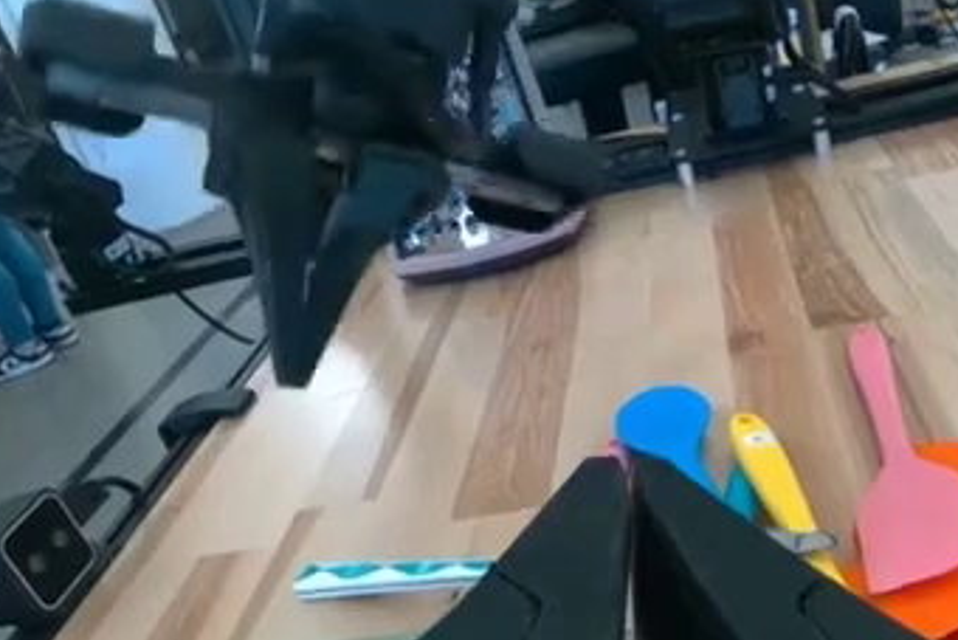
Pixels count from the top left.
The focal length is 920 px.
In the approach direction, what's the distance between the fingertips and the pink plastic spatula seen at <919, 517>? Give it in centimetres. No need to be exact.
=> 16 cm
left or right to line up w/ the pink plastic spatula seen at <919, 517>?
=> right
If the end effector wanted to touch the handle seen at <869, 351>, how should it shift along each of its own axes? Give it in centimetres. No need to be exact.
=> right 14 cm; down 10 cm; forward 31 cm
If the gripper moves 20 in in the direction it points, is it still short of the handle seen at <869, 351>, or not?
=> no
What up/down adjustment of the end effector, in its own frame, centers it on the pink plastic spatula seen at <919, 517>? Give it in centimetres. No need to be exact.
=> down 10 cm
